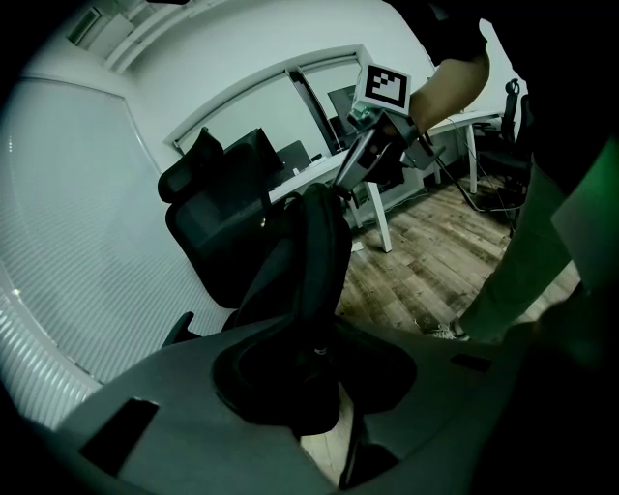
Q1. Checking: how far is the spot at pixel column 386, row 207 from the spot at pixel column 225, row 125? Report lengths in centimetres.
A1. 202 cm.

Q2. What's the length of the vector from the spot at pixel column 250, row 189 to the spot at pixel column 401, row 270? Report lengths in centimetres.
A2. 108 cm.

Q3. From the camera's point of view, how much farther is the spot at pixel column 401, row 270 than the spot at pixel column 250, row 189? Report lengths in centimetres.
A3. 51 cm.

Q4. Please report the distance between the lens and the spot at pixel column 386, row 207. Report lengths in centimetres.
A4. 165 cm.

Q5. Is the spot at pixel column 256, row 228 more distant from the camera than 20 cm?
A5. Yes.

